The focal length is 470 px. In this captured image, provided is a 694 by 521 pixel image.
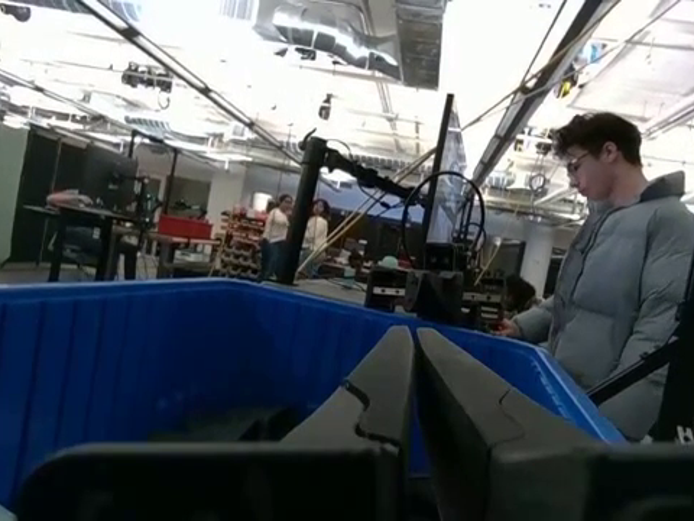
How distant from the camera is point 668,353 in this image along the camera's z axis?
685 millimetres

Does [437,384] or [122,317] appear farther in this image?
[122,317]

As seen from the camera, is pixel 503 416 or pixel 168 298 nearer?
pixel 503 416

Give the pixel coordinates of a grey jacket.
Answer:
[622,275]

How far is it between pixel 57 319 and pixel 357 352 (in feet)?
1.082

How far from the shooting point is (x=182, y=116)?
5.401 meters

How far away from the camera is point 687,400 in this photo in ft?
2.160

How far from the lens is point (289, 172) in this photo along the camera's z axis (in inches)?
216.32

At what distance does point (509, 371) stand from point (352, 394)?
0.419 m

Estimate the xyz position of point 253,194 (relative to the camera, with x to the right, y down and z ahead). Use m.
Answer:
(-1.092, -0.776, 5.595)

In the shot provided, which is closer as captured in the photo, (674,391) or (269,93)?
(674,391)

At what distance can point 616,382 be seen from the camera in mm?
756

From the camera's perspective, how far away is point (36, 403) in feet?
1.265

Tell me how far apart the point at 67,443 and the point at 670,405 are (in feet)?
2.542

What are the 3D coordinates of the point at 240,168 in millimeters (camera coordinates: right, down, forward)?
(-1248, -1084, 5608)

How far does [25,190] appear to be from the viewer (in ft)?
16.252

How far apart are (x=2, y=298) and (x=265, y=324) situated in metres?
0.337

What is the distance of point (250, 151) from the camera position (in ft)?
18.173
